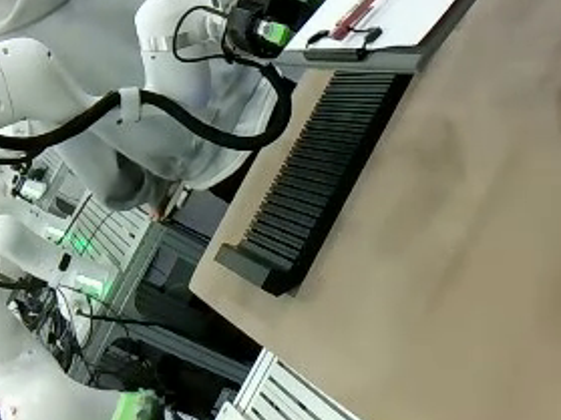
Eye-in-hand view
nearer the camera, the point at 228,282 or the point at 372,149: the point at 372,149
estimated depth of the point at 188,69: 98.7 centimeters
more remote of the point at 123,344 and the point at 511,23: the point at 123,344
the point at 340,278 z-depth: 86.6 centimeters
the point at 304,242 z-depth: 92.7 centimeters
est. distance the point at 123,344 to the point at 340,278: 159.3 centimeters
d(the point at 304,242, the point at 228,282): 21.8 centimeters
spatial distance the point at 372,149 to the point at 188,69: 28.0 centimeters
